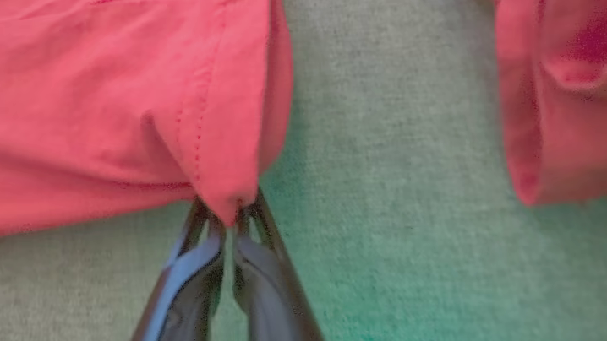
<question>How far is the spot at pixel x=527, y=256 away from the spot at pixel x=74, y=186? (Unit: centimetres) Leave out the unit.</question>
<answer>12.5</answer>
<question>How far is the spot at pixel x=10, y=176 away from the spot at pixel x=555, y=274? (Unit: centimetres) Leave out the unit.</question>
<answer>15.4</answer>
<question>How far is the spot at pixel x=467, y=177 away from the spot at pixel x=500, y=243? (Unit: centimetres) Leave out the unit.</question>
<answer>1.9</answer>
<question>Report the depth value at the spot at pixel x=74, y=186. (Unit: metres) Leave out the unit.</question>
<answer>0.111</answer>
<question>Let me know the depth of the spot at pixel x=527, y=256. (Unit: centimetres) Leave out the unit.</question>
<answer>12.1</answer>
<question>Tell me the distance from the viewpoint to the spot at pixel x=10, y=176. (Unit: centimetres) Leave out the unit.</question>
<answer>11.4</answer>
